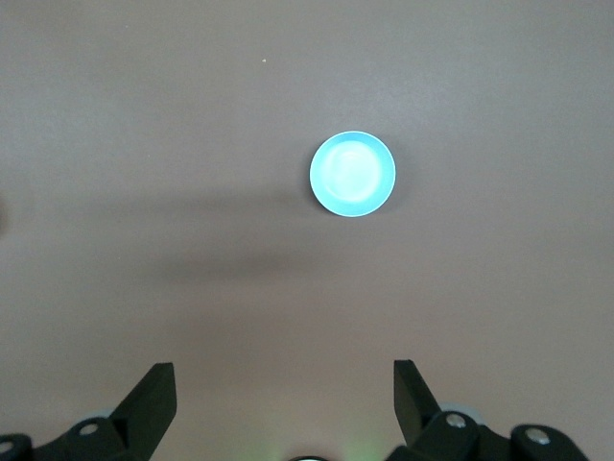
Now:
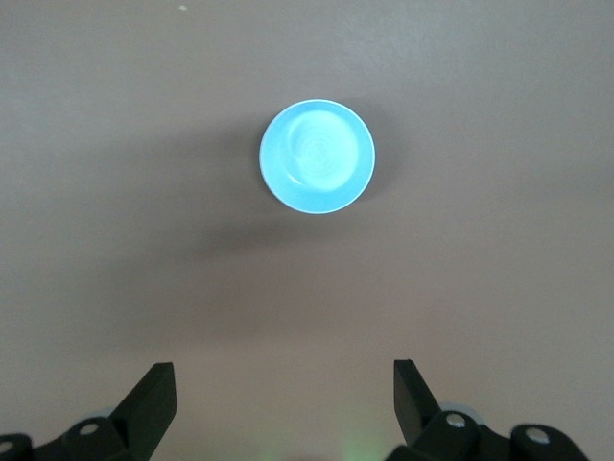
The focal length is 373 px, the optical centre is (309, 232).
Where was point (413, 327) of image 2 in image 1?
[414, 323]
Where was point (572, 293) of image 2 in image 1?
[543, 302]
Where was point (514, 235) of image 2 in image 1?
[498, 250]
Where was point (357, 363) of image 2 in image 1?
[366, 353]
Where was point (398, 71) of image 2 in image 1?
[415, 118]
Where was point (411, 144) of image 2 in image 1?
[421, 172]
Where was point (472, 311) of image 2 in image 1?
[463, 312]
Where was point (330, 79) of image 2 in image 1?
[365, 119]
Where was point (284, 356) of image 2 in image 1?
[304, 343]
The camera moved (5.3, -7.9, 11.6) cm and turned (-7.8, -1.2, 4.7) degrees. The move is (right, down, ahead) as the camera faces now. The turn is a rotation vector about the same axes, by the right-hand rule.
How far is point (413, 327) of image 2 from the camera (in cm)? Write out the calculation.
In image 1: (414, 323)
Lens distortion: small
Corrected for the turn = (414, 323) rotated by (7.8, 1.2, -4.7) degrees = (425, 262)
Disparity in y = 262 − 327 = -65 px
Pixels from centre = 262 − 232 = 30 px
Depth = (focal length × move down − pixels from centre × move ahead) / disparity = (373 × (-7.9) − 30 × 11.6) / (-65) = (-2946.7 − 348) / (-65) = -3294.7 / (-65) = 50.7 cm
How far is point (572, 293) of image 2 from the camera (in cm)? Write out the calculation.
In image 1: (543, 302)
Lens distortion: small
Corrected for the turn = (543, 302) rotated by (7.8, 1.2, -4.7) degrees = (554, 231)
Disparity in y = 231 − 293 = -62 px
Pixels from centre = 231 − 232 = -1 px
Depth = (focal length × move down − pixels from centre × move ahead) / disparity = (373 × (-7.9) − (-1) × 11.6) / (-62) = (-2946.7 − (-11.6)) / (-62) = -2935.1 / (-62) = 47.3 cm
